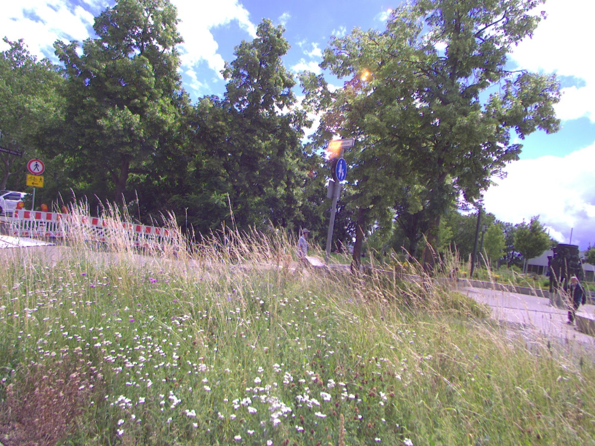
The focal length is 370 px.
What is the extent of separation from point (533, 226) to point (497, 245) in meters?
11.0

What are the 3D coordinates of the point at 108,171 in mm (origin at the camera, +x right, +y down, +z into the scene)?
(-9421, -2460, 17964)

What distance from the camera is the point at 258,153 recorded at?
60.6ft

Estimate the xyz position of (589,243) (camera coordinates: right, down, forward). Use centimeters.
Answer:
(2573, 180, 3353)

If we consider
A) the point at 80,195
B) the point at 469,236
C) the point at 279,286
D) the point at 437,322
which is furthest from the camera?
the point at 469,236

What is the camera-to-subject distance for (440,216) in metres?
12.1

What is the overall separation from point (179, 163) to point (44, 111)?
7606 mm

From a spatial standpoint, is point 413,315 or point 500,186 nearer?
point 413,315

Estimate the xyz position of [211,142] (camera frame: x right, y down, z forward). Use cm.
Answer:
(-424, -377, 1779)

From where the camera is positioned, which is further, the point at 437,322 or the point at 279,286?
the point at 437,322

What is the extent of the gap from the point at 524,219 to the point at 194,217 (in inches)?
1139

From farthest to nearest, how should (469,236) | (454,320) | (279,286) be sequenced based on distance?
1. (469,236)
2. (279,286)
3. (454,320)

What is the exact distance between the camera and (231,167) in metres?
19.5

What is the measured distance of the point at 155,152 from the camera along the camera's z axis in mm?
16831

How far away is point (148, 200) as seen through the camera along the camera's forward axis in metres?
20.0

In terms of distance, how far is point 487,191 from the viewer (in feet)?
43.0

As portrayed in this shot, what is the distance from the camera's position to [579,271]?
20.9 m

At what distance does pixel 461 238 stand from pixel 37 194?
2885 inches

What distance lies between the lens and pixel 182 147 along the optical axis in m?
20.5

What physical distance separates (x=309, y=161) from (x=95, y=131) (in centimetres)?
2823

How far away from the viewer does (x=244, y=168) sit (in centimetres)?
1829

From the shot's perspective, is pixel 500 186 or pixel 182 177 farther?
pixel 182 177

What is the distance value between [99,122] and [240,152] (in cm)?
804
